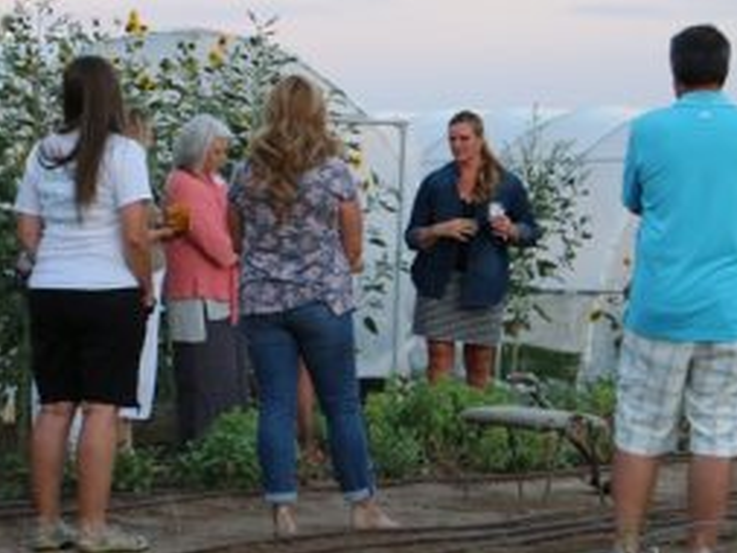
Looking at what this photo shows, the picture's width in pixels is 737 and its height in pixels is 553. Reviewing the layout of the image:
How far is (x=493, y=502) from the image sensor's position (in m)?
9.57

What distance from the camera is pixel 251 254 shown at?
26.3ft

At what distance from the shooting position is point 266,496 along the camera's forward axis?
837cm

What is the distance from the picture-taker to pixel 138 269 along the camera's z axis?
25.4 feet

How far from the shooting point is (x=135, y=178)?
25.1ft

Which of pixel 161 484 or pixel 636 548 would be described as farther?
pixel 161 484

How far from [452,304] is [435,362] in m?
0.33

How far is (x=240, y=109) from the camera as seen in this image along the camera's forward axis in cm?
1131

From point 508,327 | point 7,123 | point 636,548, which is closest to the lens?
point 636,548

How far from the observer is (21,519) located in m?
8.65

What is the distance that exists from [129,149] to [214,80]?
4.11m

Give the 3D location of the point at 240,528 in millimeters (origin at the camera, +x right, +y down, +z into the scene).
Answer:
(-478, 940, 8589)

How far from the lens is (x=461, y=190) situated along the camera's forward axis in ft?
38.8

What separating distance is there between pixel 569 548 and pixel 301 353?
1177mm

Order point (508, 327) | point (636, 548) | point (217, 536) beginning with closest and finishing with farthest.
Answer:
point (636, 548)
point (217, 536)
point (508, 327)

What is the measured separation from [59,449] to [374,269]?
764 centimetres

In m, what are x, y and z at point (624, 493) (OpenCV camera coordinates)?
(0.79, 0.67, 7.06)

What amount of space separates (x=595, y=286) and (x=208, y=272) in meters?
7.06

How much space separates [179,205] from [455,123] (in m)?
2.37

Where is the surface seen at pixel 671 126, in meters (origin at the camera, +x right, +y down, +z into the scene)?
(0.92, -0.46, 6.98)

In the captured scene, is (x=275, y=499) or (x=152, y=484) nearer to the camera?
(x=275, y=499)

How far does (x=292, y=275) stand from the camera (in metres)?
7.94

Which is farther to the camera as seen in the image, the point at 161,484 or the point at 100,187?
the point at 161,484
